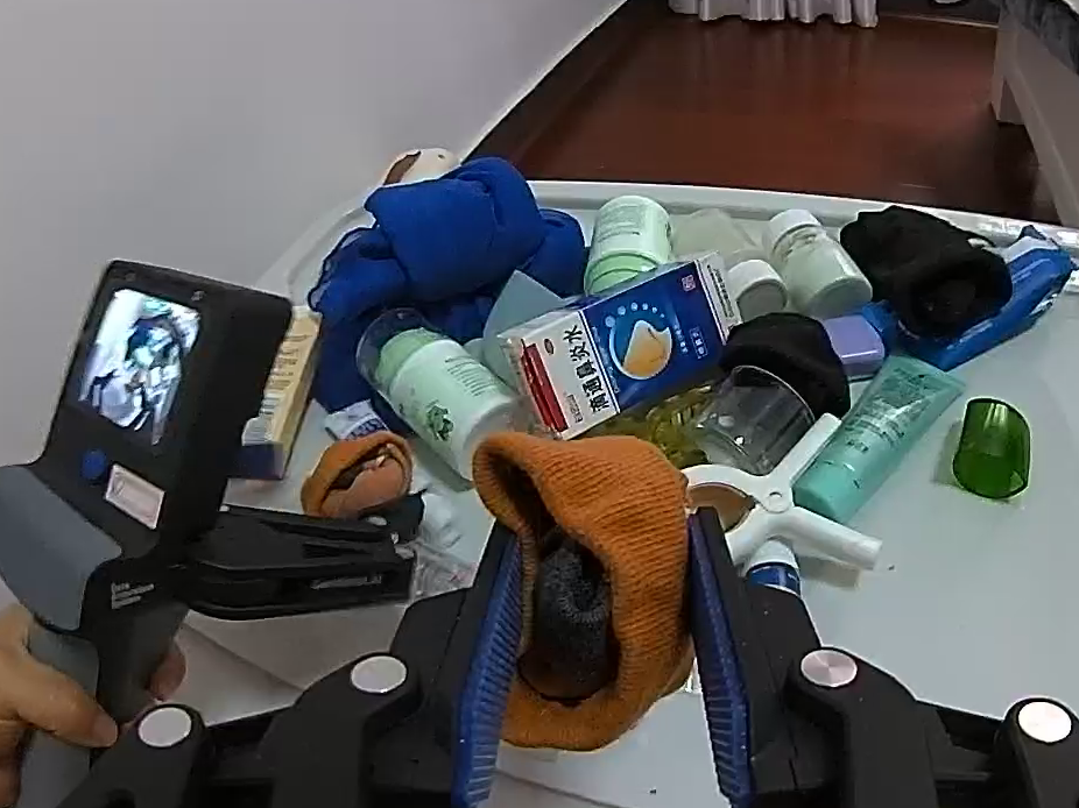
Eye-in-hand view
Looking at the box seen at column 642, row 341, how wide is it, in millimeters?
Maybe 53 millimeters.
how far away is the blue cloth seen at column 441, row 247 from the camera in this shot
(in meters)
Around 0.353 meters.
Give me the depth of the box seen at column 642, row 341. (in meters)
Roughly 0.322 meters from the viewpoint.
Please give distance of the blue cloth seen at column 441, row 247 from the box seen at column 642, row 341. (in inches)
That's roughly 4.5 inches.
